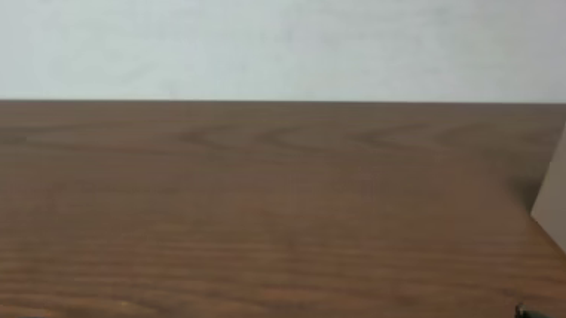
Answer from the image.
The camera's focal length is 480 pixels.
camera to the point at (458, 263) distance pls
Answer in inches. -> The point at (458, 263) sits about 14.6 in away.
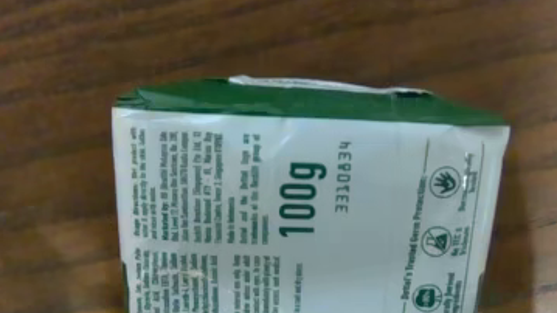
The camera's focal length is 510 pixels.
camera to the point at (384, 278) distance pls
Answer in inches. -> The point at (384, 278) sits about 2.8 in away.
